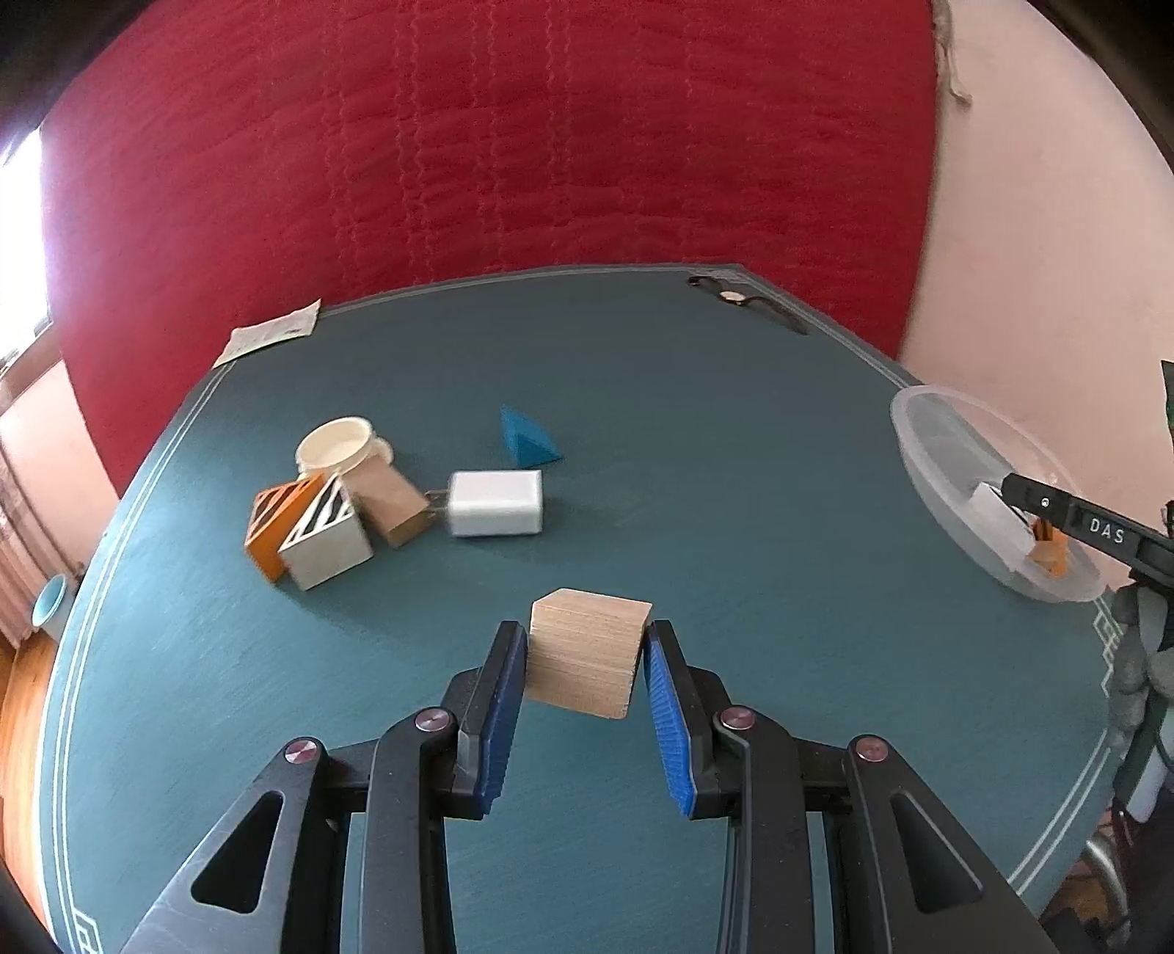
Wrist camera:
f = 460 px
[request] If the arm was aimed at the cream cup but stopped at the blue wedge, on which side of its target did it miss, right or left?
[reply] right
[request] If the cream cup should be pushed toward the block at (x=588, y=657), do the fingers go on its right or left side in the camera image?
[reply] left
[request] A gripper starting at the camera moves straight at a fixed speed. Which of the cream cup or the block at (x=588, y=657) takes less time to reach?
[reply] the block
